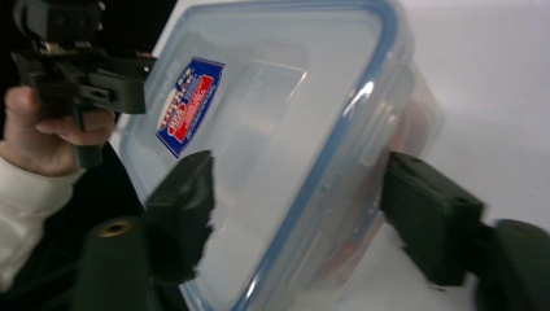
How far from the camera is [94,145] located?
0.259 metres

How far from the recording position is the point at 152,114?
19.5cm

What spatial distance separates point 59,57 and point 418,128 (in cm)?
26.5

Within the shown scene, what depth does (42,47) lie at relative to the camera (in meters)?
0.224

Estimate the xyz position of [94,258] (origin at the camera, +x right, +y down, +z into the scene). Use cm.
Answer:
(-3.8, 2.2, 5.9)

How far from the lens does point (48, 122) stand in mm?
229

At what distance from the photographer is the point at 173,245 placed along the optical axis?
7.4 centimetres

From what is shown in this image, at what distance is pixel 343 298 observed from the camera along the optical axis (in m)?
0.137

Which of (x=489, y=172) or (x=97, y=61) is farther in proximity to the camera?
(x=97, y=61)

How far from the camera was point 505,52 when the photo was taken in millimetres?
120

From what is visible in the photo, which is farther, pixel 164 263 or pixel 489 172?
pixel 489 172

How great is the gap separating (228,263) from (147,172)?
0.251ft

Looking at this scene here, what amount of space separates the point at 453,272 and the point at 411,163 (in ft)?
0.101

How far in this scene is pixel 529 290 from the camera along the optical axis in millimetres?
49

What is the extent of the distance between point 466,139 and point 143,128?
19.1 cm

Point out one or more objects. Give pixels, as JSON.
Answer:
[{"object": "container", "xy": [279, 97]}]

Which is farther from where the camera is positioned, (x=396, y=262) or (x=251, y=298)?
(x=396, y=262)

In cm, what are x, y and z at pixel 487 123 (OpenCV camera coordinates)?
(8.9, -1.3, 11.7)
